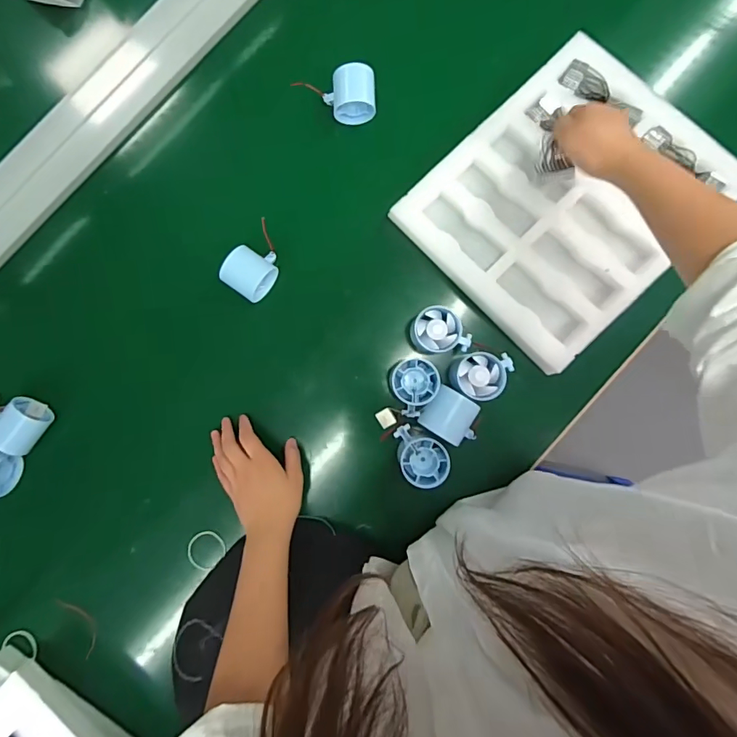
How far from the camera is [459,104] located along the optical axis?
1.636 metres

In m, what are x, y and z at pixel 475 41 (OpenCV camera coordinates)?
(0.380, -1.192, 1.566)

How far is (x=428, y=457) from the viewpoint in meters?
0.549

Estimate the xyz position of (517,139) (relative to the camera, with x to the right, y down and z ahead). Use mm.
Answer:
(185, -293, 566)

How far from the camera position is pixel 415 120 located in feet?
5.568

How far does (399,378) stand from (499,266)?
0.185 meters

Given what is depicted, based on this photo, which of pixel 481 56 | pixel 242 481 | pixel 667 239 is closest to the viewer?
pixel 667 239

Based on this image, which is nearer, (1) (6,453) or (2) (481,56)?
(1) (6,453)

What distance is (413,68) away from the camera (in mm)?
1662

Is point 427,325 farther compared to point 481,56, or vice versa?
point 481,56

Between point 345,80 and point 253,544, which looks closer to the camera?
point 253,544

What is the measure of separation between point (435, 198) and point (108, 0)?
722mm

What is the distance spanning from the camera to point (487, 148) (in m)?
0.558

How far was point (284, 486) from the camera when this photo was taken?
1.690ft

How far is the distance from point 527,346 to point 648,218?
19.4 centimetres

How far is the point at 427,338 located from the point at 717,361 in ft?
0.900

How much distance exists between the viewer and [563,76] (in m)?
0.560

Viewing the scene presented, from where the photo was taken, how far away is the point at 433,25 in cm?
159.9

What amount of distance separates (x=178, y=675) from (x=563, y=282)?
0.643 meters

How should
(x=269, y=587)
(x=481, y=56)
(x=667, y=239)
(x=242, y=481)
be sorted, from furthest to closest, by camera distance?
(x=481, y=56) → (x=242, y=481) → (x=269, y=587) → (x=667, y=239)

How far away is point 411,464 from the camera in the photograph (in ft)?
1.767

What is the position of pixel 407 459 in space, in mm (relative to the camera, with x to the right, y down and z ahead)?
(41, 99, 538)

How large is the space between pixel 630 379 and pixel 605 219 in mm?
283
